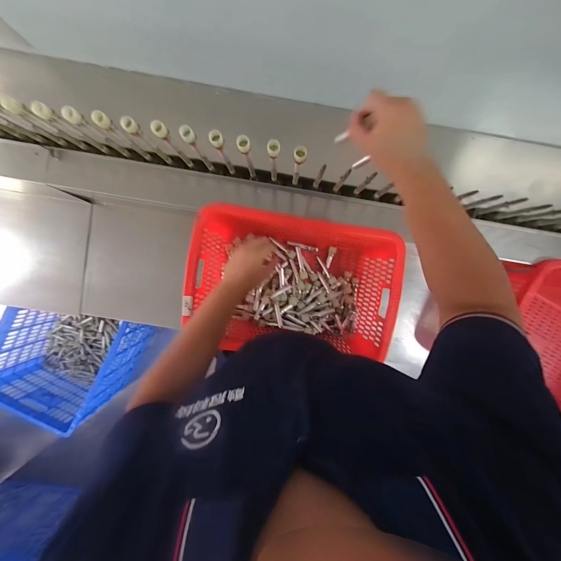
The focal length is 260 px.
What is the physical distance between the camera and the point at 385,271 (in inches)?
27.04

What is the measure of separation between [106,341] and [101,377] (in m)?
0.234

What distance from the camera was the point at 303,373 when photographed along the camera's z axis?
0.314 meters

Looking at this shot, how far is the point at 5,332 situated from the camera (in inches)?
42.14

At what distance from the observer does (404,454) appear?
0.200 m

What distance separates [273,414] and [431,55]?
195.9cm

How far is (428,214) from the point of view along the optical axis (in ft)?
1.338

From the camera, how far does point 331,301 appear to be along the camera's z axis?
0.769 m

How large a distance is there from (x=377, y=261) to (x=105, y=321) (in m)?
1.310

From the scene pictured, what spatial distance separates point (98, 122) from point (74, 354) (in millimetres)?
1288

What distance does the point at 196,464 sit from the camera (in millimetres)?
223

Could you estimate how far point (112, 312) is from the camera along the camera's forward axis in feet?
2.898

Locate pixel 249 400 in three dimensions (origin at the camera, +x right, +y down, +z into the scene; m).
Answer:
(-0.032, 0.127, 0.276)

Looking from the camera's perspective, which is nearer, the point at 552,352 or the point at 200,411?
the point at 200,411

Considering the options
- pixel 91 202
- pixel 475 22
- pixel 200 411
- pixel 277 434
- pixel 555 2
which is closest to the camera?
pixel 277 434

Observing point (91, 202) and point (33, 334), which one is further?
point (33, 334)

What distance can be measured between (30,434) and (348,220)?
6.589ft

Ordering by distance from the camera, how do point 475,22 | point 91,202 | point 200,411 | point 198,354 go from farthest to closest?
point 475,22
point 91,202
point 198,354
point 200,411

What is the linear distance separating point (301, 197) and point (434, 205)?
1.305 feet

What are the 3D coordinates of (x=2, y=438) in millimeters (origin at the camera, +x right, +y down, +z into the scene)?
(-1497, 851, 1410)

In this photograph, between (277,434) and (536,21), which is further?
(536,21)

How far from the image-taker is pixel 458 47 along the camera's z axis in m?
1.328

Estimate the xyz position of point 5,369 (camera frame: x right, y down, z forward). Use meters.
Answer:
(-1.226, 0.397, 1.165)
